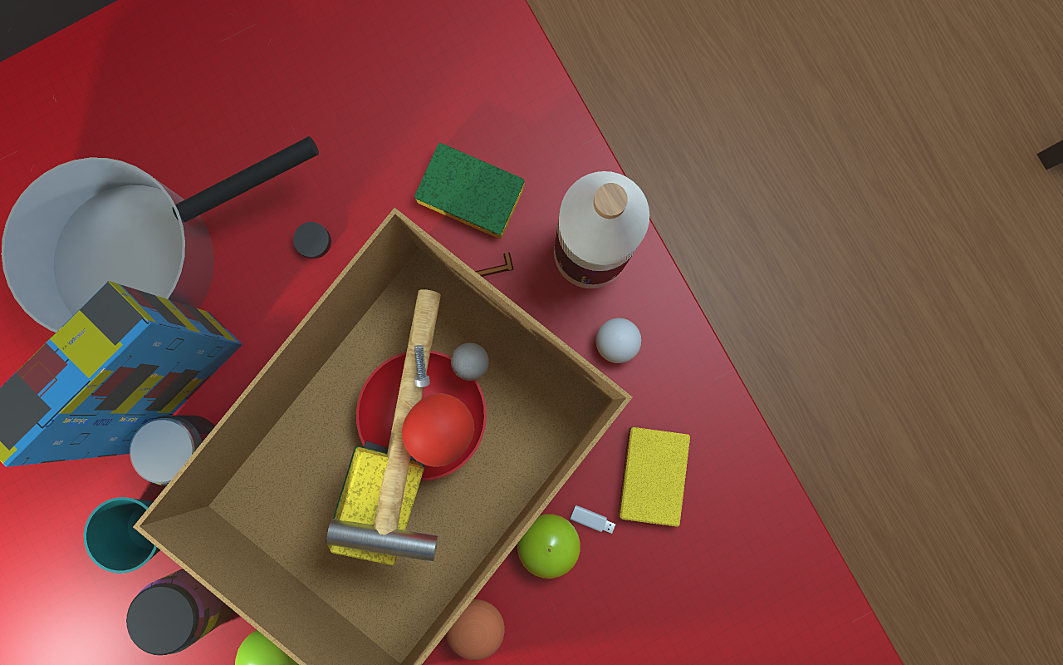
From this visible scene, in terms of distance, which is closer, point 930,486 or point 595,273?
point 595,273

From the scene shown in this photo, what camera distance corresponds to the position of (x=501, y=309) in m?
1.166

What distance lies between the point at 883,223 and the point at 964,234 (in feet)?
0.520

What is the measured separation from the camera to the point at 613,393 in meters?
1.085

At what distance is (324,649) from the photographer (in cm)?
106.3

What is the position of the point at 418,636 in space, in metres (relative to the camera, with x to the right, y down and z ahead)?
(-0.132, 0.354, 1.206)

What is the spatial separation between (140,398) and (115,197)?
297mm

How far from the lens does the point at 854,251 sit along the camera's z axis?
200.0 centimetres

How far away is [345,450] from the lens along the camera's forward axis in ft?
4.009

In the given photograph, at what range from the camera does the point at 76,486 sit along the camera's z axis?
122.1 centimetres

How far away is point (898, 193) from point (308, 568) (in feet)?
4.502

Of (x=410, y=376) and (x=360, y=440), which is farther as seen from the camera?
(x=360, y=440)

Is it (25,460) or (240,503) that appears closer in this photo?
(25,460)

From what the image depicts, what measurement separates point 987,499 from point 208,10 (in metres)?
1.606

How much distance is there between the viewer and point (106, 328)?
3.062 feet

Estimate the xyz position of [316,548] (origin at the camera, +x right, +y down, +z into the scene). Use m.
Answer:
(-0.252, 0.253, 1.213)

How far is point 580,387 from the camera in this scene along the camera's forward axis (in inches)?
48.36
